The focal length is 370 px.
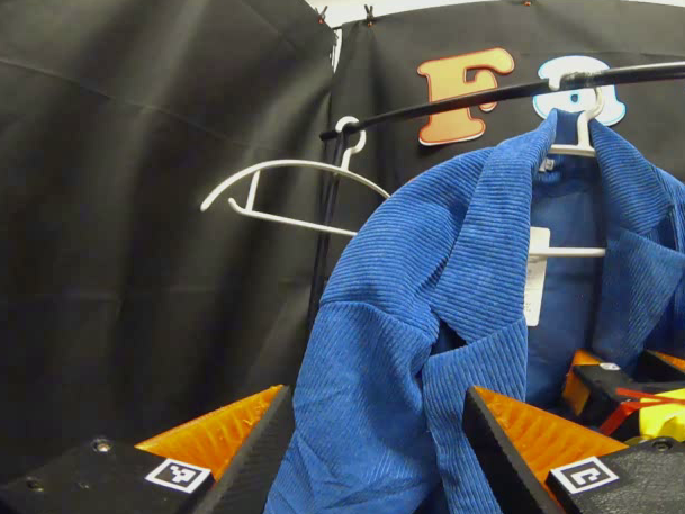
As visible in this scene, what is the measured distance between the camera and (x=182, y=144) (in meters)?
0.630

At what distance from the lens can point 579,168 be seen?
0.253 m

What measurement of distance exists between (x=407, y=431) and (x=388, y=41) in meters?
1.135

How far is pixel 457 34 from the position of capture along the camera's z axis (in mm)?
810

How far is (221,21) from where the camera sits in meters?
0.620

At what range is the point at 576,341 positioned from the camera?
25.5 cm

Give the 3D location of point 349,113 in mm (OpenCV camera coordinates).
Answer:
(13, -490, 1003)

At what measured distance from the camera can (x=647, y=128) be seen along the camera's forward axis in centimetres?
55.0

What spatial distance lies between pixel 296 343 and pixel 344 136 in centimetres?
71.7

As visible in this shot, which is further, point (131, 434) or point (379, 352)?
point (131, 434)

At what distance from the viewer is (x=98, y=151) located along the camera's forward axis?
1.562 feet

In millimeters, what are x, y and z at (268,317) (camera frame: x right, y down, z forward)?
(-194, 181, 911)

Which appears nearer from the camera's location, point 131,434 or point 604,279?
point 604,279

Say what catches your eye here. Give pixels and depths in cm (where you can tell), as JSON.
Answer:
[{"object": "black rail", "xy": [678, 73]}, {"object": "bare white hanger", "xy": [289, 195]}, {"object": "blue jacket", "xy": [442, 336], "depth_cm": 25.3}]

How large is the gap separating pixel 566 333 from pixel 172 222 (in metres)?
0.664

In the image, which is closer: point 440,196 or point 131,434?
point 440,196

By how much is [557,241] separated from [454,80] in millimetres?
767

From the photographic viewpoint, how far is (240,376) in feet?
2.732
